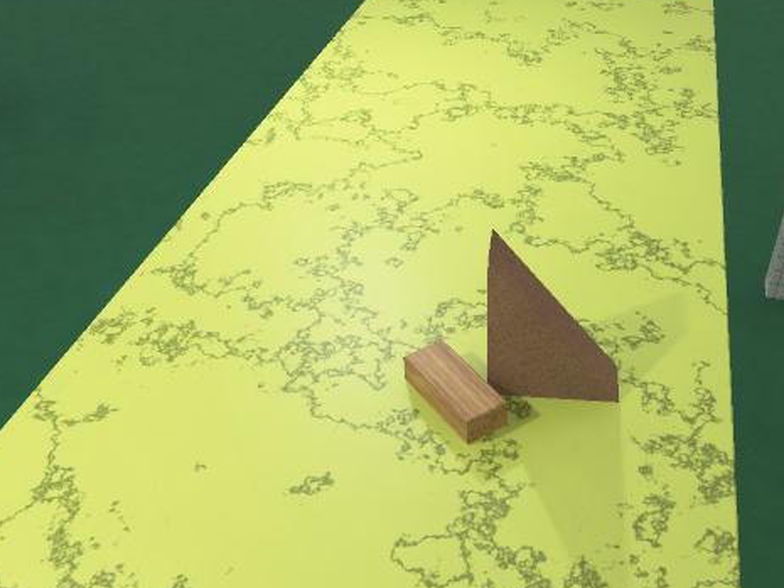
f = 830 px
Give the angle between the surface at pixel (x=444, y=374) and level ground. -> approximately 0 deg
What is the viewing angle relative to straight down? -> approximately 53 deg
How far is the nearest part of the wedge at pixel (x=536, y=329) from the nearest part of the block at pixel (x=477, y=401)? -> approximately 9 millimetres
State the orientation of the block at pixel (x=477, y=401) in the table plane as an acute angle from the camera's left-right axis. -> approximately 59 deg
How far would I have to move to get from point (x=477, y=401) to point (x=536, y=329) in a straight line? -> approximately 84 millimetres
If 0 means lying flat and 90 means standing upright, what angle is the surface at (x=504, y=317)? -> approximately 90 deg
